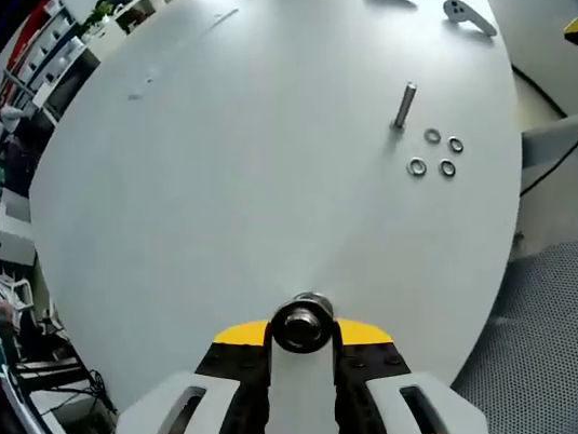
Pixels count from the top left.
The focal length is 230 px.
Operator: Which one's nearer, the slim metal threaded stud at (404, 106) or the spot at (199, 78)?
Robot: The slim metal threaded stud at (404, 106)
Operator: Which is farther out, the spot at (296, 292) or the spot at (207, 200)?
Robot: The spot at (207, 200)
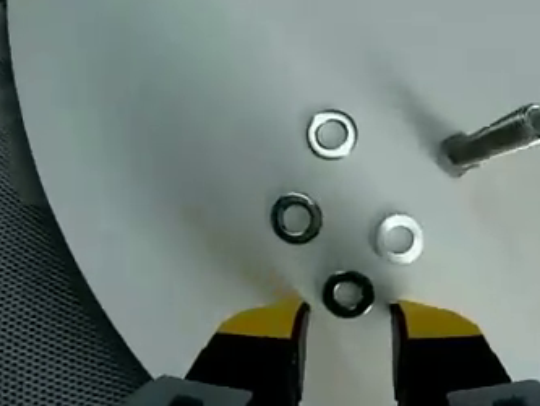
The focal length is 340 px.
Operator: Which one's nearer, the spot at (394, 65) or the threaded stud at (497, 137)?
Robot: The threaded stud at (497, 137)
